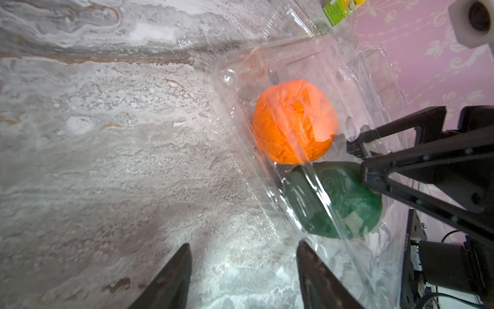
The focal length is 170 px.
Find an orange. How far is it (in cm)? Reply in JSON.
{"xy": [296, 118], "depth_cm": 12.6}
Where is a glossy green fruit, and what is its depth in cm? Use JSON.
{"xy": [357, 204], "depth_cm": 12.2}
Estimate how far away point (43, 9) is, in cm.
9.8
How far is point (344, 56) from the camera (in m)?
0.362
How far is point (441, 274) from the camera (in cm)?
26.5
